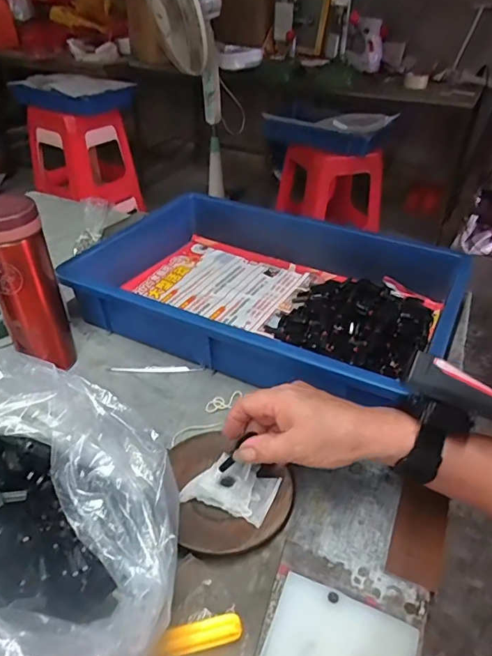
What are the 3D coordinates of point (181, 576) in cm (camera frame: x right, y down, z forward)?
(-4.7, 18.1, 34.8)

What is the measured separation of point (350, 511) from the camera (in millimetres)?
396

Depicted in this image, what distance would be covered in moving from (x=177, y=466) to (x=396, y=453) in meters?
0.191

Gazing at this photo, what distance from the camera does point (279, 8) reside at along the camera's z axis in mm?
2193

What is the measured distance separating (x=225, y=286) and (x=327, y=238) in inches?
6.46

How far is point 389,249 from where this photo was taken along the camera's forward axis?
0.649 m

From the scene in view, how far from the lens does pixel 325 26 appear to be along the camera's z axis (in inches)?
96.05

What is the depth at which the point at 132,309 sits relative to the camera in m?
0.524

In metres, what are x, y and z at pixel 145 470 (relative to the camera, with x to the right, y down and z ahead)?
(-0.068, 0.097, 0.324)

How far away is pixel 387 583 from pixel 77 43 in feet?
8.893

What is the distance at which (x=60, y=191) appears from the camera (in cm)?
225.5

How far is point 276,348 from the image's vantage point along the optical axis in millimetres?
449

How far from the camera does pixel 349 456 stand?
1.123 feet

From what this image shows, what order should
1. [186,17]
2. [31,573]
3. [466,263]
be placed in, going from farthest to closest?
[186,17]
[466,263]
[31,573]

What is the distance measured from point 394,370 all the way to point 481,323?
1.316 m

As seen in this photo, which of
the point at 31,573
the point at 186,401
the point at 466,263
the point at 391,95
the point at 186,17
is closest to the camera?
the point at 31,573

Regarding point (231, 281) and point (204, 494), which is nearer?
point (204, 494)

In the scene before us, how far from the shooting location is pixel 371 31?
2433 mm

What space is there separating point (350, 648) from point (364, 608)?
1.11 inches

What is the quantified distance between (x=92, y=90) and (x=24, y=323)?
5.790ft

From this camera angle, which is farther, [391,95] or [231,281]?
[391,95]

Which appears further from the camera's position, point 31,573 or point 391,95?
point 391,95

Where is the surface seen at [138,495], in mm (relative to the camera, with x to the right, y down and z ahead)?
(-71, 110, 314)
